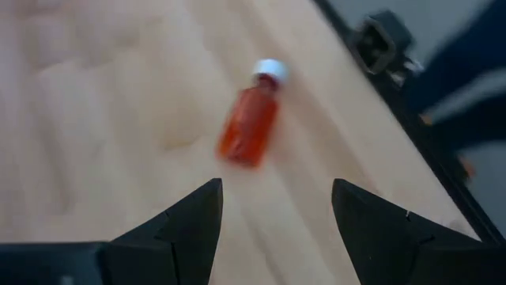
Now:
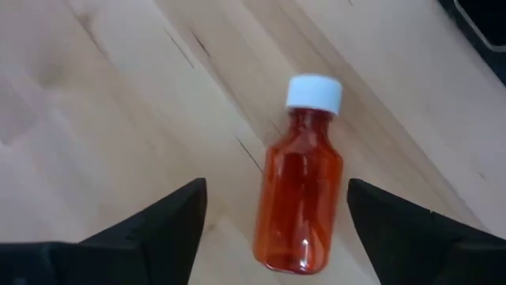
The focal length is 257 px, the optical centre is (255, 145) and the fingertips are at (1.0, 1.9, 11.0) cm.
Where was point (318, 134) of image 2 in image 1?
[269, 90]
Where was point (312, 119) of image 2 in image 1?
[267, 82]
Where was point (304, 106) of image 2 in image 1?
[265, 73]
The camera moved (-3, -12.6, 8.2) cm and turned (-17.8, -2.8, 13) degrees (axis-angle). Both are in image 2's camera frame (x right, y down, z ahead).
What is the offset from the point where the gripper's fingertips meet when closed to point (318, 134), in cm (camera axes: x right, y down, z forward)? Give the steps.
In image 1: (269, 90)
Lens distortion: small
Corrected for the turn = (269, 90) rotated by (17.8, 2.8, -13) degrees = (260, -6)
Shift in y = -6 − 134 = -140 px
Pixels from centre = -6 − 145 = -151 px
Depth = (focal length × move down − pixels from centre × move ahead) ÷ shift = (257 × (-12.6) − (-151) × 8.2) ÷ (-140) = (-3238.2 − (-1238.2)) ÷ (-140) = -2000 ÷ (-140) = 14.3 cm
Right of the camera = (x − centre x) × depth ÷ focal length = (318 − 255) × 14.3 ÷ 257 = 3.5 cm
Down from the camera = (y − centre y) × depth ÷ focal length = (134 − 145) × 14.3 ÷ 257 = -0.6 cm
Offset = (right, down, depth) − fingertips = (3.5, -0.6, 14.3) − (1.0, 1.9, 11.0) = (2.5, -2.5, 3.3) cm
Would closing now pinch that exact spot? no
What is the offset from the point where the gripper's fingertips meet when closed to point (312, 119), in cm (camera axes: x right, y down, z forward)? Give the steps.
In image 1: (267, 82)
Lens distortion: small
Corrected for the turn = (267, 82) rotated by (17.8, 2.8, -13) degrees = (256, -15)
Shift in y = -15 − 119 = -134 px
Pixels from centre = -15 − 145 = -160 px
Depth = (focal length × move down − pixels from centre × move ahead) ÷ shift = (257 × (-12.6) − (-160) × 8.2) ÷ (-134) = (-3238.2 − (-1312)) ÷ (-134) = -1926.2 ÷ (-134) = 14.4 cm
Right of the camera = (x − centre x) × depth ÷ focal length = (312 − 255) × 14.4 ÷ 257 = 3.2 cm
Down from the camera = (y − centre y) × depth ÷ focal length = (119 − 145) × 14.4 ÷ 257 = -1.5 cm
Offset = (right, down, depth) − fingertips = (3.2, -1.5, 14.4) − (1.0, 1.9, 11.0) = (2.2, -3.4, 3.4) cm
Would closing now pinch that exact spot? no
